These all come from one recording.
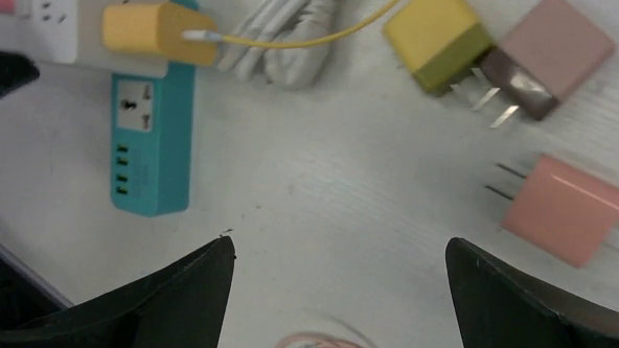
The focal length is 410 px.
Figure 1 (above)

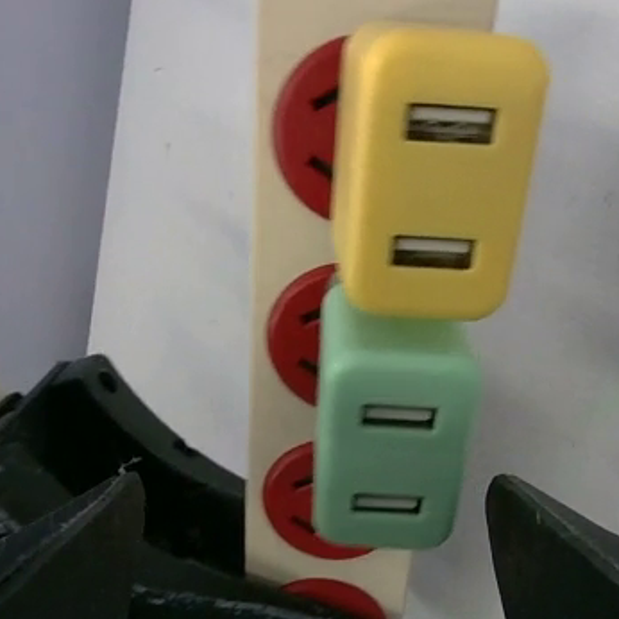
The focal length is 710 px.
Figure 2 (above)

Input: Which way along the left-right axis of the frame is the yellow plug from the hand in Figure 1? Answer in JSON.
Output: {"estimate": "left"}
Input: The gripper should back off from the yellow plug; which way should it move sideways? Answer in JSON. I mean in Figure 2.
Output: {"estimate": "left"}
